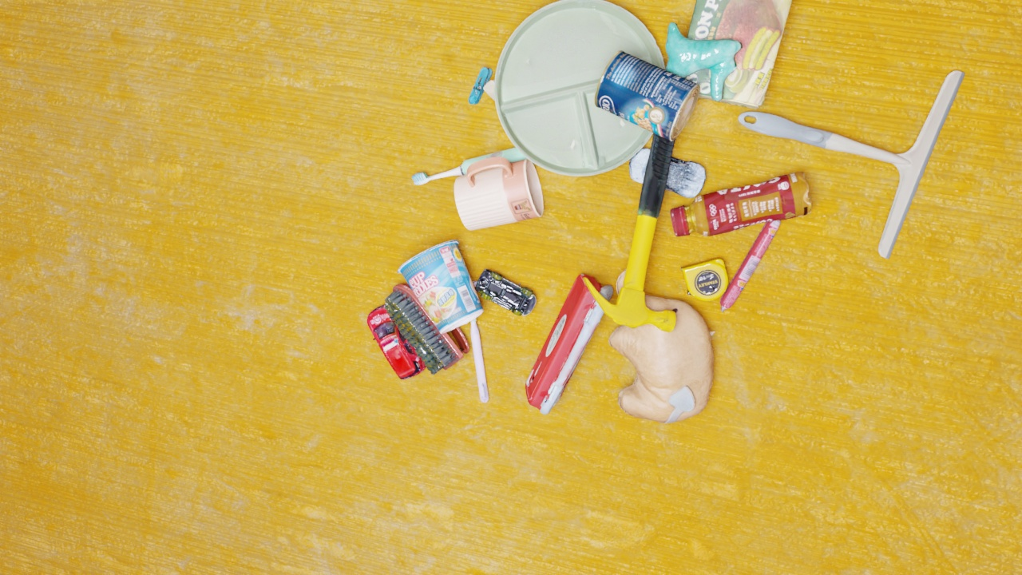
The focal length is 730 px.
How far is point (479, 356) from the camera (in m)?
1.092
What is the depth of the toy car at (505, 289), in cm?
106.9
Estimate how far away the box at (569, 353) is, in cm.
103.9
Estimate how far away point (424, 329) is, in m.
1.056
